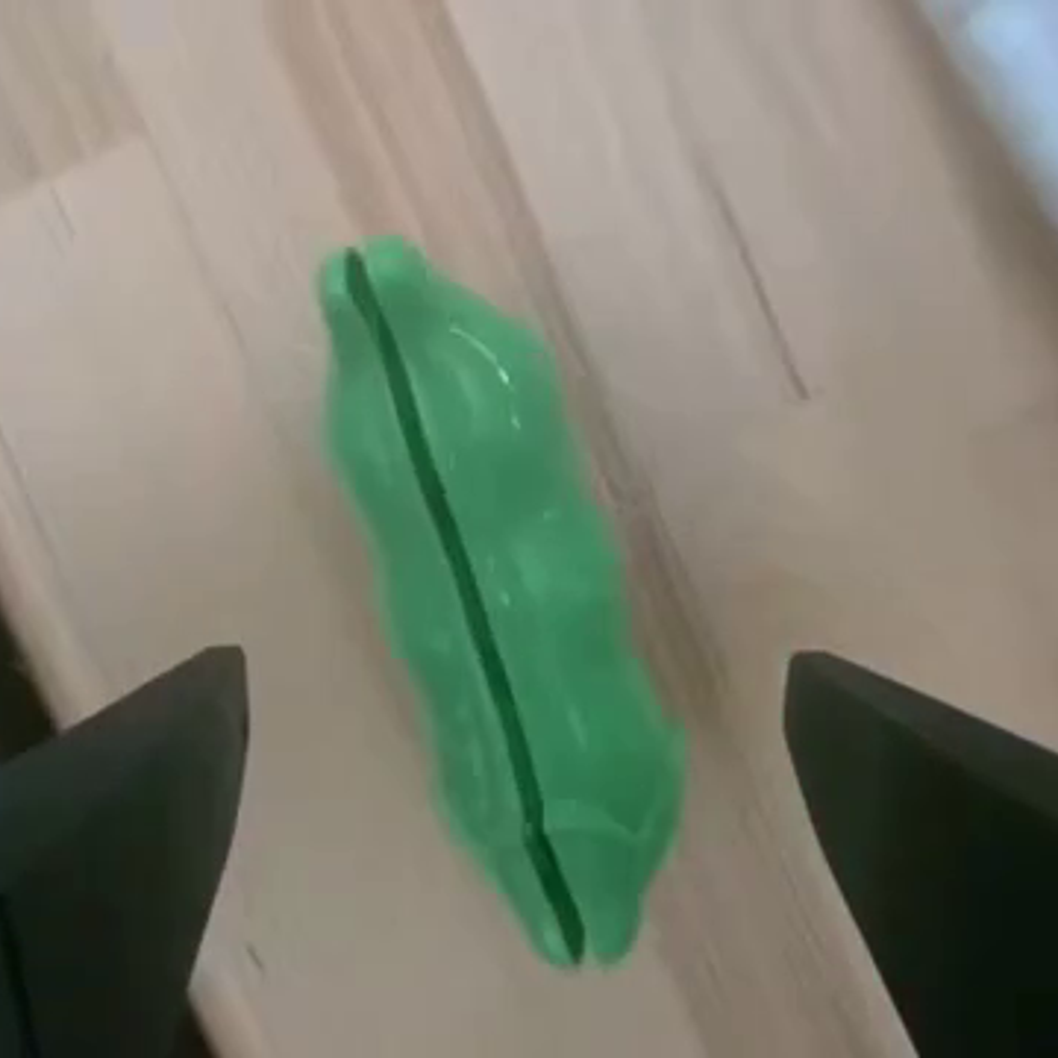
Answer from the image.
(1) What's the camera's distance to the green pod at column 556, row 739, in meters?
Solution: 0.111m
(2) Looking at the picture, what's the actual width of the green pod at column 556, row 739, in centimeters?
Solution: 2.9cm
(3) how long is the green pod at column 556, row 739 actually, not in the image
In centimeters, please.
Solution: 9.0cm
